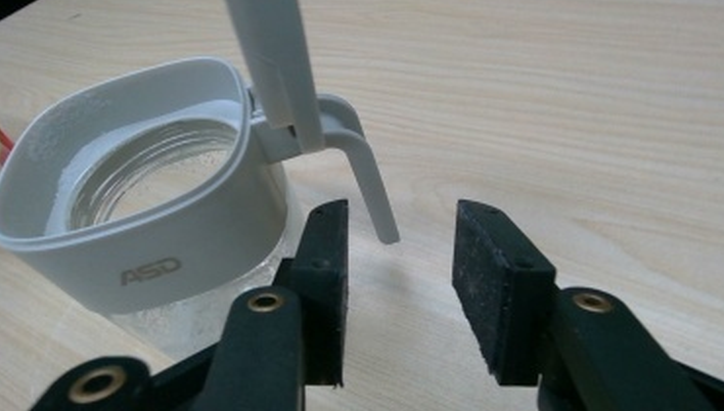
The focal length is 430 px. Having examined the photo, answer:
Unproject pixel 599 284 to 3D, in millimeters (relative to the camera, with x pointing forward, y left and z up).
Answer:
(180, -102, -34)

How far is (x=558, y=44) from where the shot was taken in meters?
0.296

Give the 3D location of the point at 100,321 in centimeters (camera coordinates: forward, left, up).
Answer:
(21.1, 13.0, -5.8)

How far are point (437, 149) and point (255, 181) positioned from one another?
0.151m

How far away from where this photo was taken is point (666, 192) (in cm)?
20.4

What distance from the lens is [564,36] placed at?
0.301 meters

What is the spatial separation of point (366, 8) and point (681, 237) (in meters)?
0.300

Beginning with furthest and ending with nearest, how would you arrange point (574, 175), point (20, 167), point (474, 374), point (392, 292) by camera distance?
point (574, 175) → point (392, 292) → point (474, 374) → point (20, 167)

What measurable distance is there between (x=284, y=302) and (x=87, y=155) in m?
0.120

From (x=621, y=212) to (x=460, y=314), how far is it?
3.72 inches

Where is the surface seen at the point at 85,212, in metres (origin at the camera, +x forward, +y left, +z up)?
(0.144, 0.094, -0.002)

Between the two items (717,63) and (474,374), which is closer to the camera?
(474,374)

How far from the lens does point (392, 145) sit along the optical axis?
257mm

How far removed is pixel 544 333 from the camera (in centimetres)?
7.4

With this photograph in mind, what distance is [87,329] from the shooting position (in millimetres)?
209

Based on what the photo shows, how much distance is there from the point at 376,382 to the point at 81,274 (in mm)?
112

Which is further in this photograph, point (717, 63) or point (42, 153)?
point (717, 63)

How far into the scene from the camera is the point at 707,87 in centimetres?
24.5

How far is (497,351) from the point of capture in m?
0.078

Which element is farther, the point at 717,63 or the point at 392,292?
the point at 717,63

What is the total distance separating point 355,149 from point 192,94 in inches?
2.54

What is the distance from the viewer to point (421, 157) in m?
0.247

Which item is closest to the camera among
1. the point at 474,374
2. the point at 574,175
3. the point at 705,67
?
the point at 474,374
